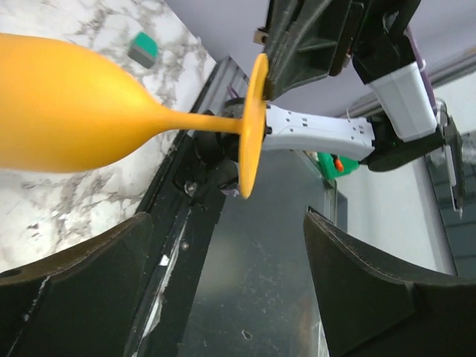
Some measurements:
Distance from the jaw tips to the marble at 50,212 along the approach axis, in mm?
About 105 millimetres.
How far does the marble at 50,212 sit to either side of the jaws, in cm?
I'd say 21.1 centimetres to the left.
